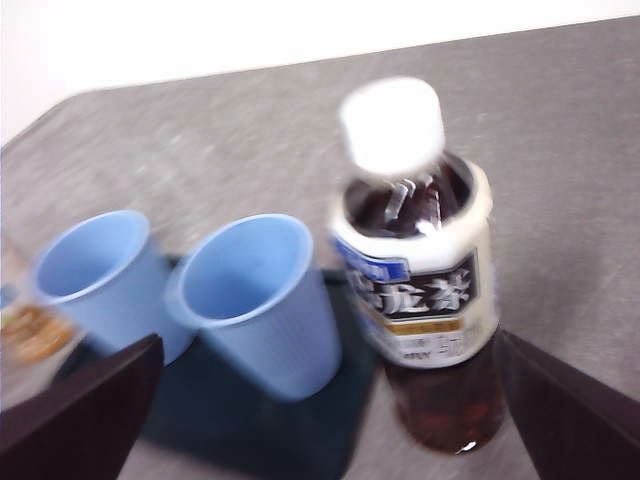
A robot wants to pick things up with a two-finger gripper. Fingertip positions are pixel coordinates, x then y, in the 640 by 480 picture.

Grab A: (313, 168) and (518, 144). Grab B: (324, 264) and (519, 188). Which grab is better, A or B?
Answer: A

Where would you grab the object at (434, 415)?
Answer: [[307, 244], [498, 133]]

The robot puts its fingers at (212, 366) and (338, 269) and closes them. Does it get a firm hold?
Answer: Yes

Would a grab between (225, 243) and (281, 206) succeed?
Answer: No

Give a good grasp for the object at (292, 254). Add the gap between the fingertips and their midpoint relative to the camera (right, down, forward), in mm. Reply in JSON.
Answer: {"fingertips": [[210, 361], [332, 262]], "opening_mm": 90, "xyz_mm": [-31, 41, 262]}

